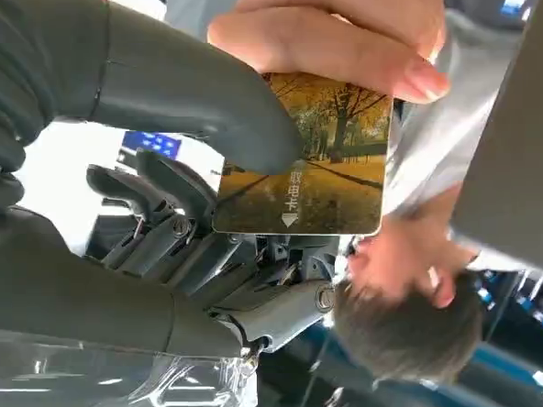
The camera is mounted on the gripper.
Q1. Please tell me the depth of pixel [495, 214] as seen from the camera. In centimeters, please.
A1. 14.0

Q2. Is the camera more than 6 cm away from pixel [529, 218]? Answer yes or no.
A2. yes

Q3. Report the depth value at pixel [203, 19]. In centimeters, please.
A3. 122.3

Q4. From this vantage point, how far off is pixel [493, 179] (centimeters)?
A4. 14.4

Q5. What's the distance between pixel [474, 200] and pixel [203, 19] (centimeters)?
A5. 124.7

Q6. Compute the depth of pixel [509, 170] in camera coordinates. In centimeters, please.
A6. 14.4

